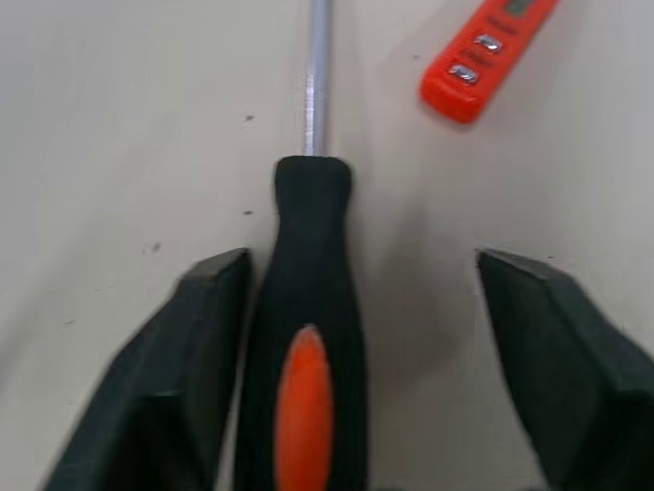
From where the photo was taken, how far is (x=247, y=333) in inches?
3.78

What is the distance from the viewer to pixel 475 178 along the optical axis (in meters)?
0.11

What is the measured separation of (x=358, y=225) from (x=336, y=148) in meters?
0.02

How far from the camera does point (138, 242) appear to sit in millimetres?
104

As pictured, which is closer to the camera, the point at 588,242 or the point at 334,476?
the point at 334,476

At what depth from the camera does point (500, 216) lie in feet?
0.36

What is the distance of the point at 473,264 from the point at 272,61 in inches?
2.88

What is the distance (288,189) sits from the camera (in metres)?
0.10

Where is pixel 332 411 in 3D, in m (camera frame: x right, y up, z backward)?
(0.001, -0.029, -0.080)

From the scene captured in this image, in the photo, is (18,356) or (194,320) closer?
(194,320)

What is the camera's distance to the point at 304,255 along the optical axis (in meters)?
0.10

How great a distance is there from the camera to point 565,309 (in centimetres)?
7.0

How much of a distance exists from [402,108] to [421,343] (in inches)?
2.41

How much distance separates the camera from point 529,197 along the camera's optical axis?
0.11 metres

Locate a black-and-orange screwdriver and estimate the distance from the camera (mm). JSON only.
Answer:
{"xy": [310, 344], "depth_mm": 82}

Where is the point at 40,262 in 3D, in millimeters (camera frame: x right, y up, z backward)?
(-64, -4, -102)

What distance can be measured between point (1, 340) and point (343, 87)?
99 millimetres

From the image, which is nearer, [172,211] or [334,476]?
[334,476]
